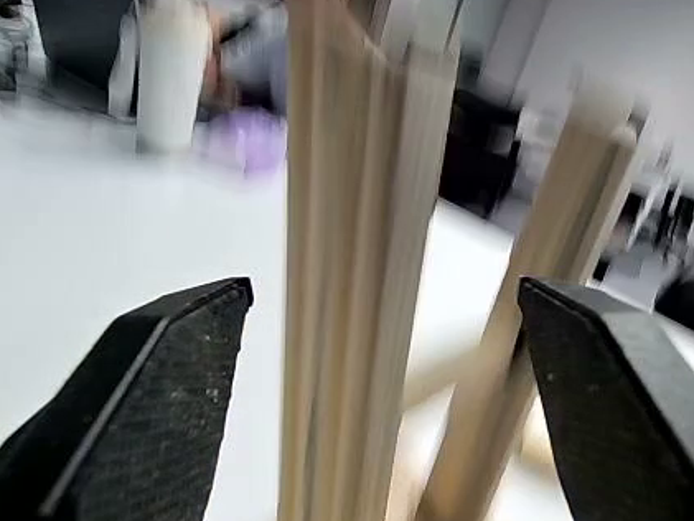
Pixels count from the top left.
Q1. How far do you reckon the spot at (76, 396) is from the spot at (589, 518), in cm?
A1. 6.9 centimeters

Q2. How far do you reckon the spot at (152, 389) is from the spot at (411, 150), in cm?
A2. 5.6 centimeters

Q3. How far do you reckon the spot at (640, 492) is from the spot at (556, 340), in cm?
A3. 2.5 centimeters

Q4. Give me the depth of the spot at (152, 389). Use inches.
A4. 2.6 inches

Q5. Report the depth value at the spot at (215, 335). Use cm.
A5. 8.7 centimeters

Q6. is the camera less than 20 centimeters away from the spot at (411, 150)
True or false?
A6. true

